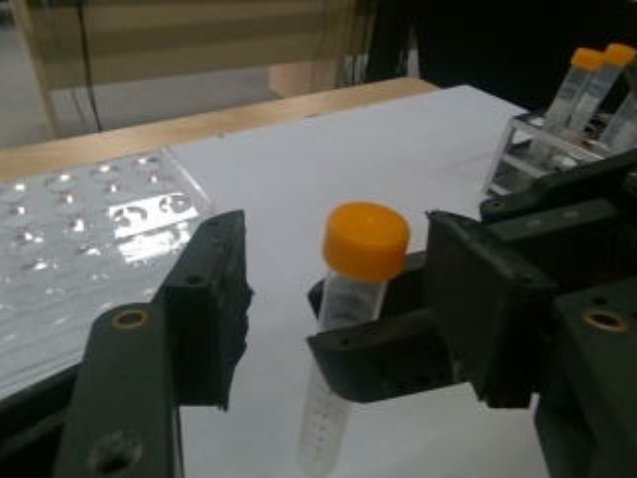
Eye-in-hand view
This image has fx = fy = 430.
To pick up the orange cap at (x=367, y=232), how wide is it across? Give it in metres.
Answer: 0.020 metres.
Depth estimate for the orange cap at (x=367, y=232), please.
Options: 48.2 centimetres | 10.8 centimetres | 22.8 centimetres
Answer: 10.8 centimetres
